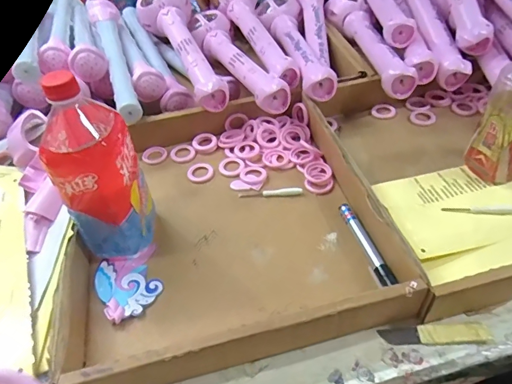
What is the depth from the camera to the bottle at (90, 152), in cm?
45.4
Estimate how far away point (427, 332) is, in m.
0.417
